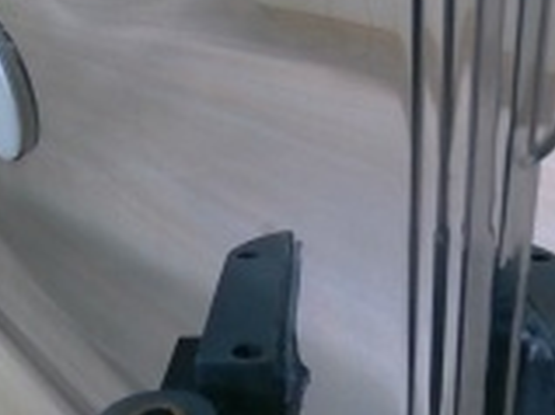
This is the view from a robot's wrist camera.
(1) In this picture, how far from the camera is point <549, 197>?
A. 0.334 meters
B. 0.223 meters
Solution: B
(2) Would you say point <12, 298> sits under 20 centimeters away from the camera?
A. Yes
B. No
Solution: B
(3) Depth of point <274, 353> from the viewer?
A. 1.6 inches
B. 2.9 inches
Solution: B
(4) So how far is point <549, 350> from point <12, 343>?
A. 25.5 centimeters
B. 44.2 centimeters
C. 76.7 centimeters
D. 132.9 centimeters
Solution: A
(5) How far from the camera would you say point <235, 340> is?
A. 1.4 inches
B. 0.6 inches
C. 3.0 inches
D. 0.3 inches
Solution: C
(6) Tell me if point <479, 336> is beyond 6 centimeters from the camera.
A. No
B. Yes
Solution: B
